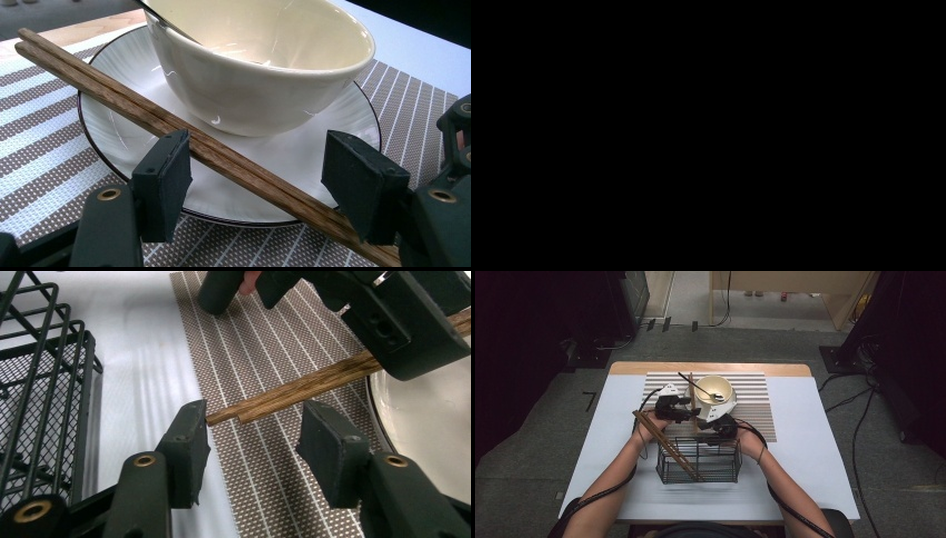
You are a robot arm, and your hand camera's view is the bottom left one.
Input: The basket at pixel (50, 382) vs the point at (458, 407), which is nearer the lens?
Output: the basket at pixel (50, 382)
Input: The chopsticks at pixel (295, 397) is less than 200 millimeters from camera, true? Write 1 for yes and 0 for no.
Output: 1
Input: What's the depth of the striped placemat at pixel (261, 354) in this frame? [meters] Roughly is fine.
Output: approximately 0.17 meters
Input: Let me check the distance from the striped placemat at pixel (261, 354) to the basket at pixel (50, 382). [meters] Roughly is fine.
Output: approximately 0.12 meters
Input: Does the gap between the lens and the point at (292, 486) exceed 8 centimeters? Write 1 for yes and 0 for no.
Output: 1
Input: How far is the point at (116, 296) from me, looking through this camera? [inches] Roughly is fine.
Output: approximately 9 inches
